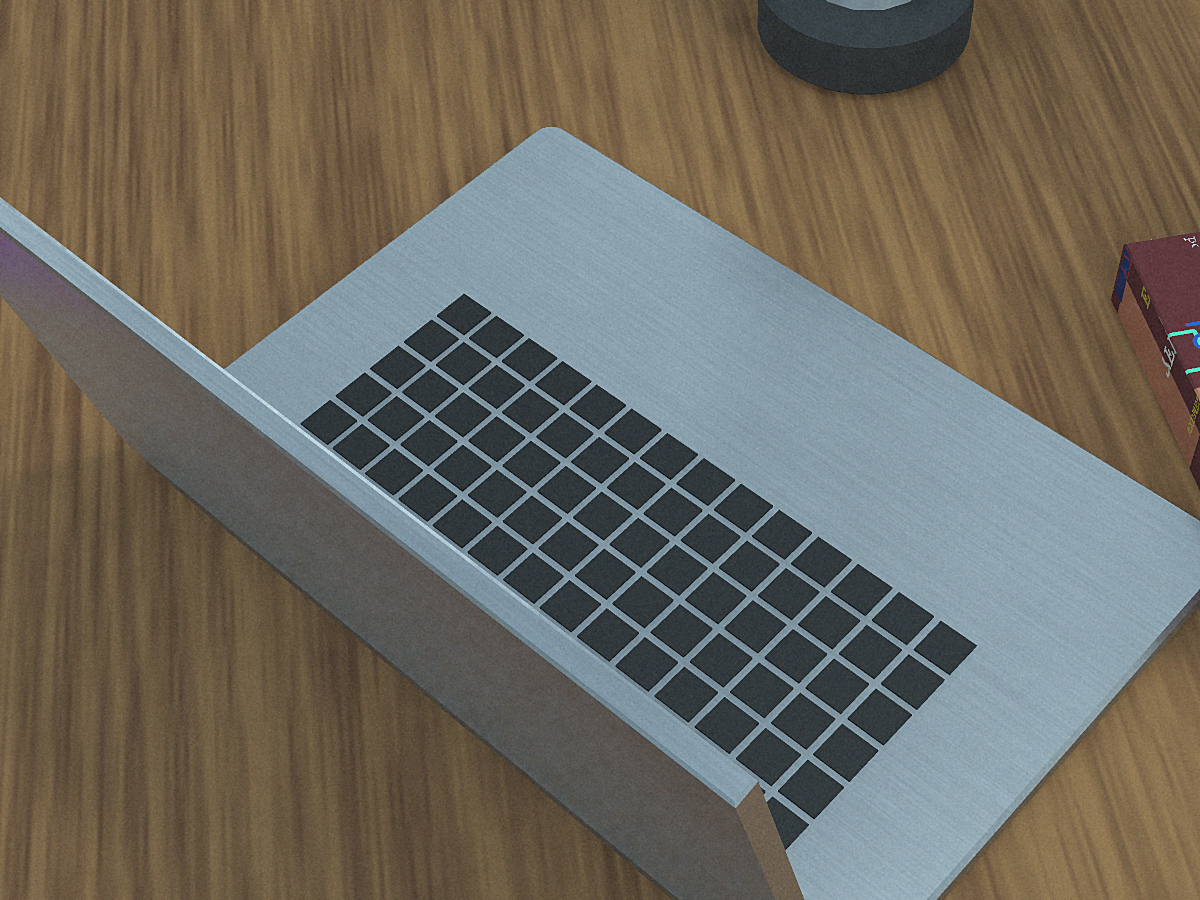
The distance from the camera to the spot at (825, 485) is 756 mm.
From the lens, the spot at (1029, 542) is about 736 mm away.
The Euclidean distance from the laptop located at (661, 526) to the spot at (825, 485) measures 66 mm.
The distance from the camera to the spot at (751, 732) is 691 mm.
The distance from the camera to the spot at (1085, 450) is 761 mm.
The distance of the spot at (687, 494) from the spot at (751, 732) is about 107 mm.
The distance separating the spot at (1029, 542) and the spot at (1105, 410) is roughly 84 mm.
